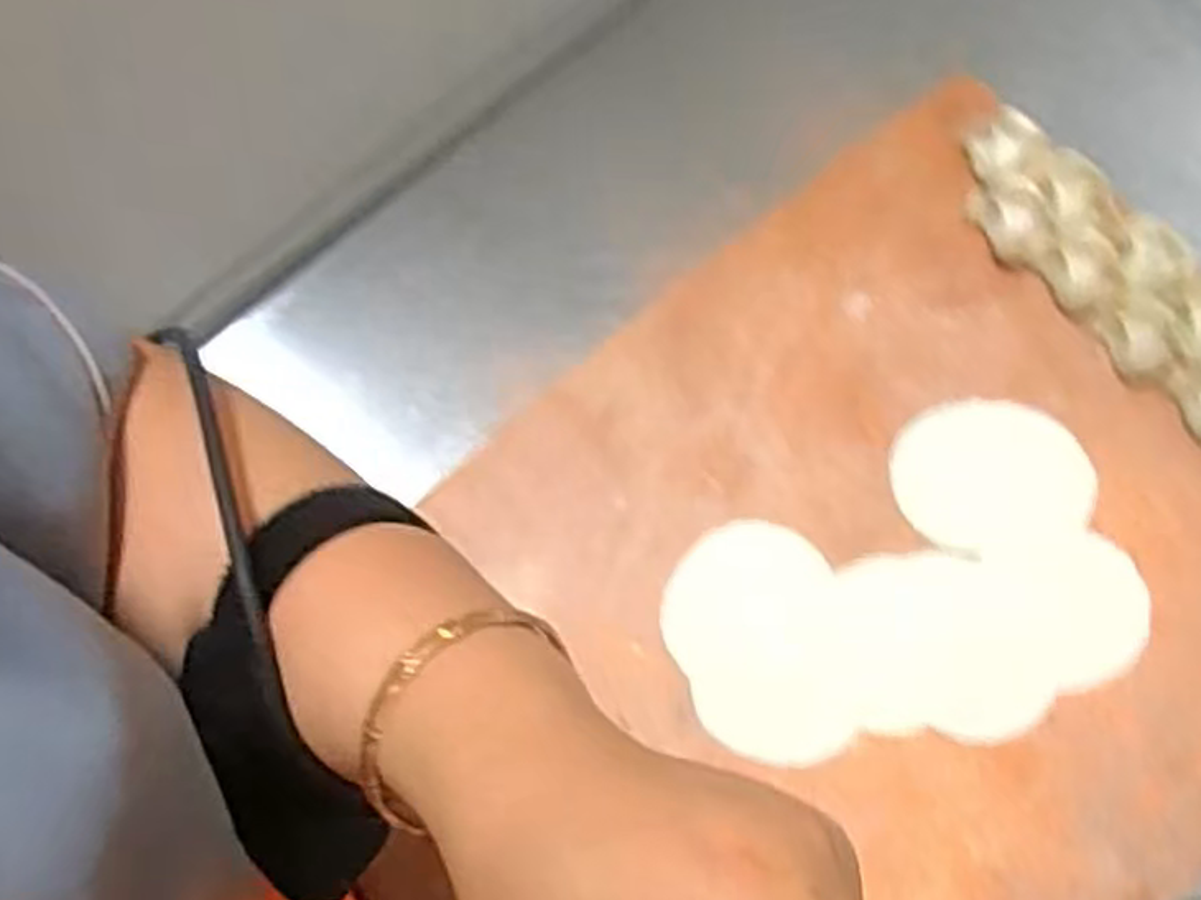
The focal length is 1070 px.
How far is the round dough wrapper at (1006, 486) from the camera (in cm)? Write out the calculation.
Edge pixels: (887, 475), (1097, 475)
Actual size ≈ 9.8 cm
Apparent size = 1097 - 887 = 210 px
Distance = focal length · actual size / apparent size = 1070 · 9.8 / 210 = 49.9 cm
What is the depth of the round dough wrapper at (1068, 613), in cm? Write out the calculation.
Edge pixels: (1040, 544), (1111, 680)
Actual size ≈ 7.0 cm
Apparent size = √((1111 - 1040)² + (680 - 544)²) = 153 px
Distance = focal length · actual size / apparent size = 1070 · 7.0 / 153 = 49.0 cm
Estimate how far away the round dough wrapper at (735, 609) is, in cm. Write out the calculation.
Edge pixels: (661, 599), (820, 599)
Actual size ≈ 7.1 cm
Apparent size = 820 - 661 = 159 px
Distance = focal length · actual size / apparent size = 1070 · 7.1 / 159 = 47.8 cm
